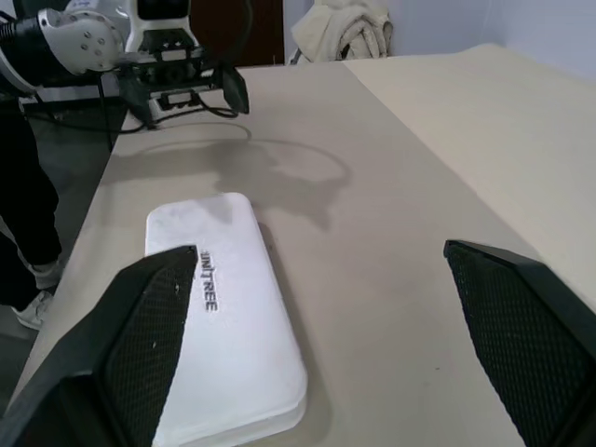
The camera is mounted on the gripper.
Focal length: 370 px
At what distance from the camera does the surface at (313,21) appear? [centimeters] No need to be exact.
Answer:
99 cm
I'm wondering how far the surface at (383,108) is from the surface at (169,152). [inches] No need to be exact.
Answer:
12 in
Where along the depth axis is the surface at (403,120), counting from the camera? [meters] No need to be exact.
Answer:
0.48 m
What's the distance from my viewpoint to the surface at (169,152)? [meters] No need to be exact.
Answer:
0.42 m
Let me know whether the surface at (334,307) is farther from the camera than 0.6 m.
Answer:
no
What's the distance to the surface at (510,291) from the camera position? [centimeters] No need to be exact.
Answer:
7 cm
